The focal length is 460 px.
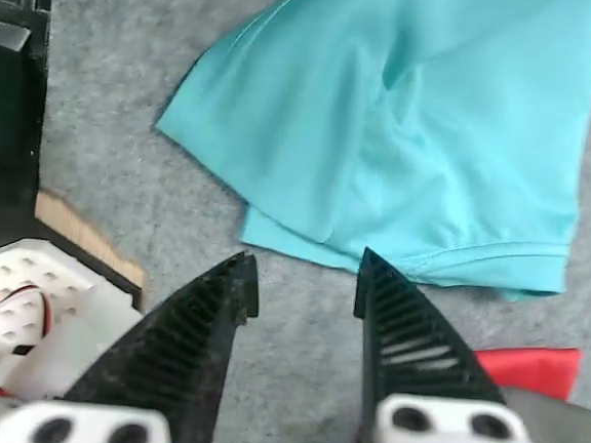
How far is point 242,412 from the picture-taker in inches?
10.07

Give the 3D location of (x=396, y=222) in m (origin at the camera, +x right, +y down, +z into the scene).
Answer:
(0.055, 0.000, 0.256)

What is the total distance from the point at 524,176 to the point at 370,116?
10.5 centimetres

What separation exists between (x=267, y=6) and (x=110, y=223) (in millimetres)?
125

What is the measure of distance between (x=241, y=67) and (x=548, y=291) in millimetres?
222

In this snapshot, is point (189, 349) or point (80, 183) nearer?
point (189, 349)

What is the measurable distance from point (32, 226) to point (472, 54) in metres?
0.23

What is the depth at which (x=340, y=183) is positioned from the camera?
0.24 m

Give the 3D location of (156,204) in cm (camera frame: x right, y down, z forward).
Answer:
(-6.6, -0.8, 22.1)

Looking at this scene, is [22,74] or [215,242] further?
[215,242]

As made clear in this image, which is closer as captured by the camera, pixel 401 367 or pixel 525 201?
pixel 401 367

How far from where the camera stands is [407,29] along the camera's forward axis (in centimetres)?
23.3

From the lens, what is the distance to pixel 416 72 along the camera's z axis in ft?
0.79

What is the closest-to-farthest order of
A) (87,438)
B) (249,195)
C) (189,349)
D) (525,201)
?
(87,438), (189,349), (249,195), (525,201)

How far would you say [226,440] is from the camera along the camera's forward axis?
256mm

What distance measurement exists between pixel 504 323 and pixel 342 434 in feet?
0.39

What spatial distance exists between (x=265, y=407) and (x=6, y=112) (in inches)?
7.59

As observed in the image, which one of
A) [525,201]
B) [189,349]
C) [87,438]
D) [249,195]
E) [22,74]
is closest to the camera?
[87,438]

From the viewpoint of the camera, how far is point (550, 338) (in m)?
0.30

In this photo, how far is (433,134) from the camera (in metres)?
0.25

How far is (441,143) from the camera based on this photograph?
254 mm

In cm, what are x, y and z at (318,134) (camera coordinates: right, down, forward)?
(1.2, -4.4, 23.5)

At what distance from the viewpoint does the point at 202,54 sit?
0.699ft
